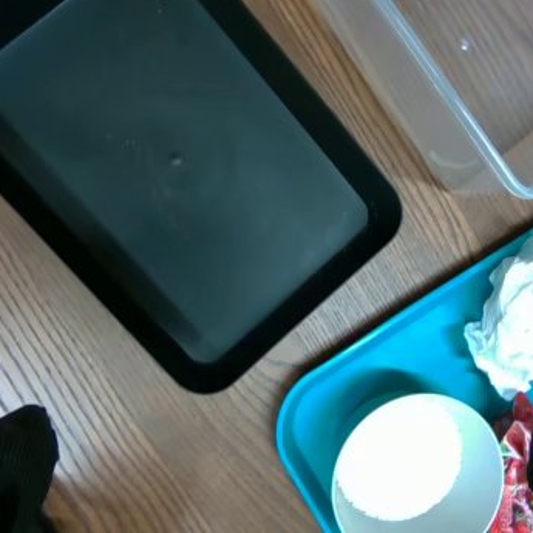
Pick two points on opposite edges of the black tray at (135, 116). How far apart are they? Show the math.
Physical span ≈ 20.5 cm
Edges: (46, 240), (268, 35)
Span in pixels = √((268 - 46)² + (240 - 35)²) = 302 px
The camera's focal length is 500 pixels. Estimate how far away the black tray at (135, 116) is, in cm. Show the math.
Distance = focal length × physical span / span in pixels = 500 × 20.5 / 302 = 33.9 cm
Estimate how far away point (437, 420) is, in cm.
37.1
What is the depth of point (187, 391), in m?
0.351
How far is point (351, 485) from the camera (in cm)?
36.2
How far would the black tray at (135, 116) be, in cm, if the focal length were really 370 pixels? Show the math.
Distance = focal length × physical span / span in pixels = 370 × 20.5 / 302 = 25.1 cm
